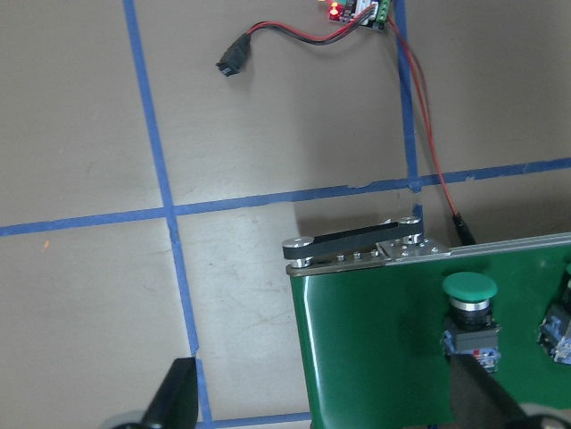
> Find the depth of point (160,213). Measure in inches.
Roughly 16.0 in from the viewpoint.
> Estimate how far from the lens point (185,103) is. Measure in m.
Roughly 0.386 m from the viewpoint.
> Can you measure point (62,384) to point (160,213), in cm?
My estimate is 22.2 cm.
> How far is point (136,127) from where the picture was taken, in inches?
It's 15.4 in away.
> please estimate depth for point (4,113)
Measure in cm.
Around 39.2 cm.
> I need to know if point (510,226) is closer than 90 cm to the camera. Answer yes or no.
Yes.
